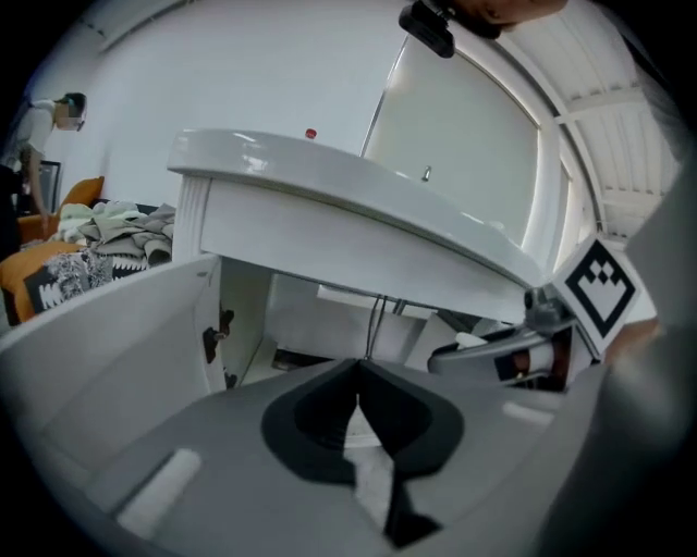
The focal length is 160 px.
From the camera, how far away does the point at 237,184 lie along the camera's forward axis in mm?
146

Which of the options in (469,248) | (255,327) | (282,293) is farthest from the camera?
(282,293)

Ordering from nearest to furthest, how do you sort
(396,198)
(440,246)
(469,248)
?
(396,198) → (469,248) → (440,246)

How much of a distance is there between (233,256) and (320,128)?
666 millimetres

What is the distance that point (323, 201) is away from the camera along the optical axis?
0.16 m

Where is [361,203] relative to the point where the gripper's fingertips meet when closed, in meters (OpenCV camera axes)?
(0.001, -0.124, 0.038)

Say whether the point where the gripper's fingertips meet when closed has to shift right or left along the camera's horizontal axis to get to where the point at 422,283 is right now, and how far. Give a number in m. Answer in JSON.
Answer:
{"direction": "right", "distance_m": 0.090}

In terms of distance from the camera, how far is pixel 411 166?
74.2cm

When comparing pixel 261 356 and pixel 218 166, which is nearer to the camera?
pixel 218 166

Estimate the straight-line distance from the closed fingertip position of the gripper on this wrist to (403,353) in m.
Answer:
0.88

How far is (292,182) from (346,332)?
715mm

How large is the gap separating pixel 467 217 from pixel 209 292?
331 mm

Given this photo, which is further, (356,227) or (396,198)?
(356,227)

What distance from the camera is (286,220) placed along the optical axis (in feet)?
0.55

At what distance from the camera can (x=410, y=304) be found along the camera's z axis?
72.0 centimetres

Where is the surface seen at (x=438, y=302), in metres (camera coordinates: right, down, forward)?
(0.134, 0.038, 0.234)

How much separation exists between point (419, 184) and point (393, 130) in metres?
0.88

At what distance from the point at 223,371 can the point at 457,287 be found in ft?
1.57

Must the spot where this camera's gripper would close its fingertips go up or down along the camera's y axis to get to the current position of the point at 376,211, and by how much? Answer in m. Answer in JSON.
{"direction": "up", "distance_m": 0.120}

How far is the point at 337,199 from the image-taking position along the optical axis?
148 millimetres

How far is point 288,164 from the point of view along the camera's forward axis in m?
0.13

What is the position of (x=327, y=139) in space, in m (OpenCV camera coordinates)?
(-0.095, -0.550, 0.532)

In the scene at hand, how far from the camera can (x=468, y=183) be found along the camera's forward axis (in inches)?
31.43

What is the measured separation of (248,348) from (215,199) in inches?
18.57

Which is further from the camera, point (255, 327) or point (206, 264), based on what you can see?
point (255, 327)

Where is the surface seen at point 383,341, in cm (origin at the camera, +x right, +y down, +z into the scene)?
(16.7, 32.2, 80.4)

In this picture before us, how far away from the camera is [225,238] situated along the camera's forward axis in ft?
0.54
